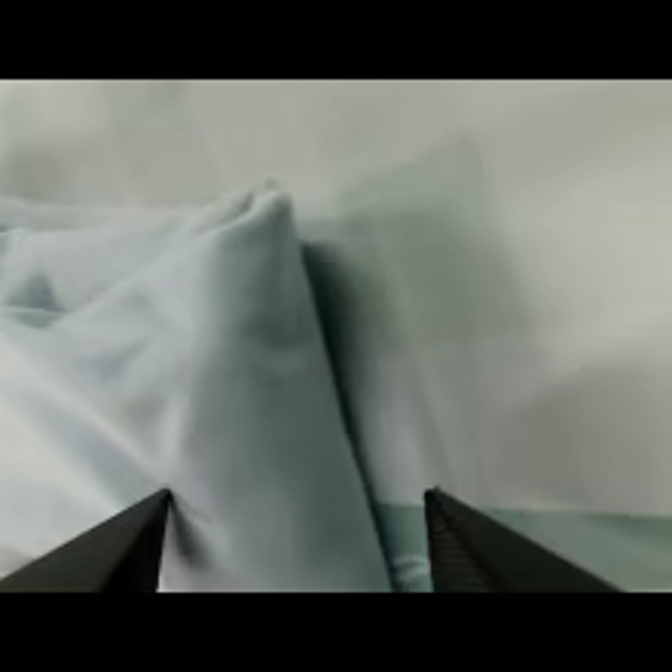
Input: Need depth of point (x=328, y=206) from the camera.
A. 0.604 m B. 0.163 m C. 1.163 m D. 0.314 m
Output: B
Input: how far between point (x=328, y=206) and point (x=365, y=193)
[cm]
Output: 1.2 cm.
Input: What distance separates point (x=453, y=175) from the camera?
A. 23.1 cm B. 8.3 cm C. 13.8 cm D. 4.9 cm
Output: C
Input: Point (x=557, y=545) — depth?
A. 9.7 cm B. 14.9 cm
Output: B
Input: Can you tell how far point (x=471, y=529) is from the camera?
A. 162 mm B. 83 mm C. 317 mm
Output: A
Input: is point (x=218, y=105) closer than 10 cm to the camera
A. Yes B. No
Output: B
